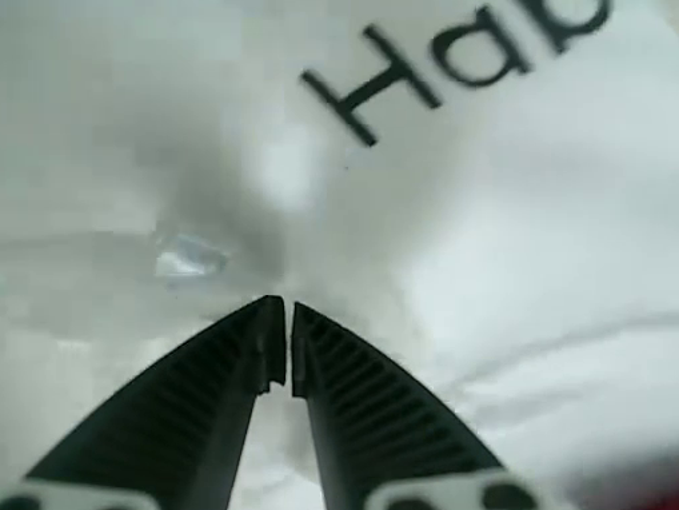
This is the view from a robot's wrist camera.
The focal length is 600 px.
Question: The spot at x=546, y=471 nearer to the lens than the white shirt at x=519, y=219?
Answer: no

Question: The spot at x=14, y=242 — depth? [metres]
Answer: roughly 0.151 metres

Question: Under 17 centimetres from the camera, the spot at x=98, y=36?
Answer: yes

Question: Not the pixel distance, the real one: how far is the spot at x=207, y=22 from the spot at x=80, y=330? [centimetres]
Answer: roughly 9.5 centimetres

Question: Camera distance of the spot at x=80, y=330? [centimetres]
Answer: roughly 16.6 centimetres

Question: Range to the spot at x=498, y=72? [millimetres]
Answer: roughly 119 millimetres

